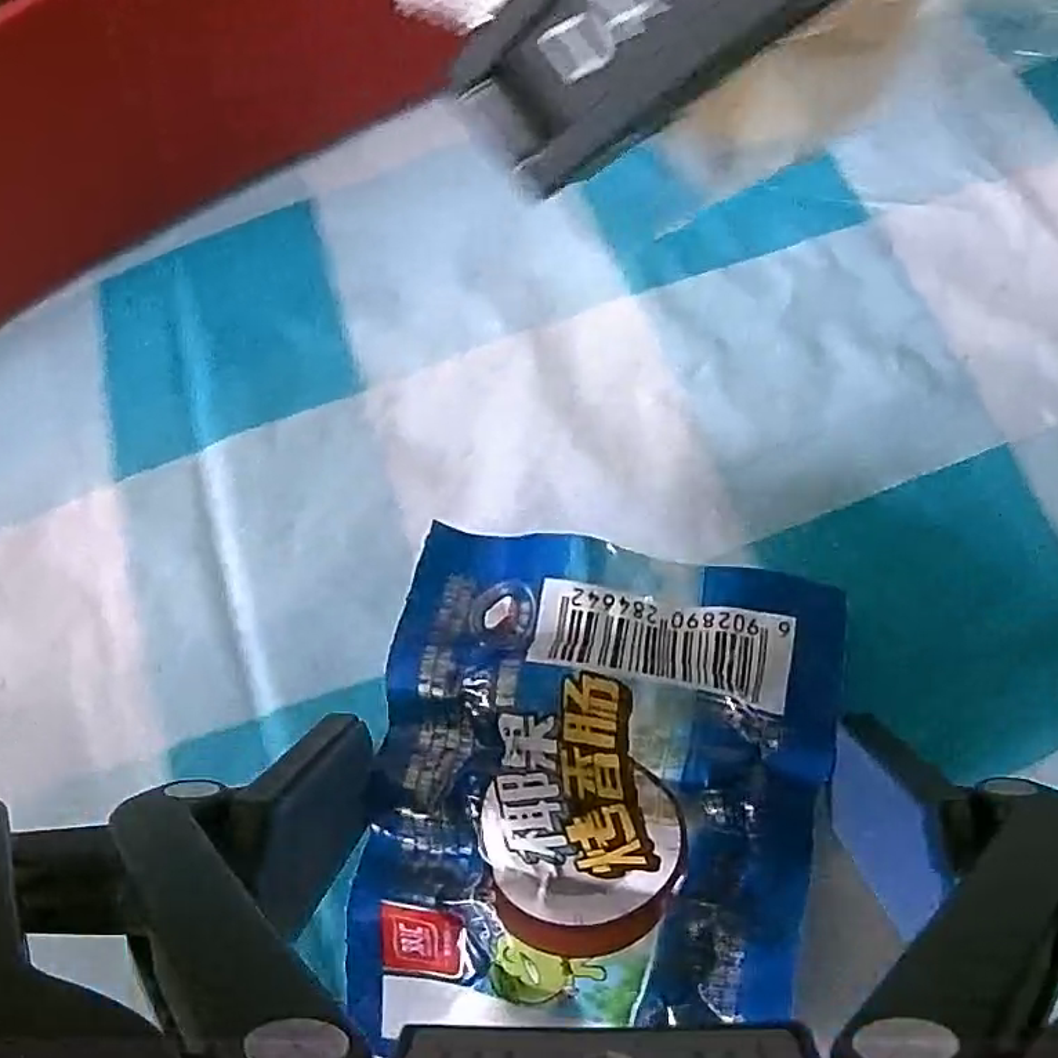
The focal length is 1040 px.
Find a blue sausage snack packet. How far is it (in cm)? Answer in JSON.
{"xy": [605, 763], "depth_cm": 13.8}
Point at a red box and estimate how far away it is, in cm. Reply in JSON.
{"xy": [229, 39], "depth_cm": 19.8}
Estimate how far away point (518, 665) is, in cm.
14.3
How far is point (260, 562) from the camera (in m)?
0.184
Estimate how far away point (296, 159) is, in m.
0.228
